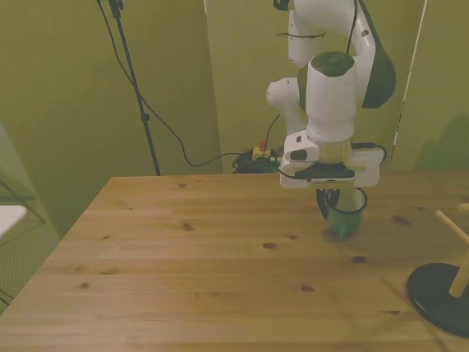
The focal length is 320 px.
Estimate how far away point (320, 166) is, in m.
0.62
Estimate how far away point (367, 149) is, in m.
0.61
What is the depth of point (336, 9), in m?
0.65
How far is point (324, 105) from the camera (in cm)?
52.2
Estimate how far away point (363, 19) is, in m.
0.63
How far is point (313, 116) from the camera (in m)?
0.55
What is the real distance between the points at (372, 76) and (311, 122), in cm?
13.8
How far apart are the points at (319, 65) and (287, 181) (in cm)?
23.6
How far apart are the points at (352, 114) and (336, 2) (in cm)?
27.3
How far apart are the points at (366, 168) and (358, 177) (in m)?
0.03
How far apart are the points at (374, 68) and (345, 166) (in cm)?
18.0
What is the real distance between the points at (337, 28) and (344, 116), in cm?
27.6
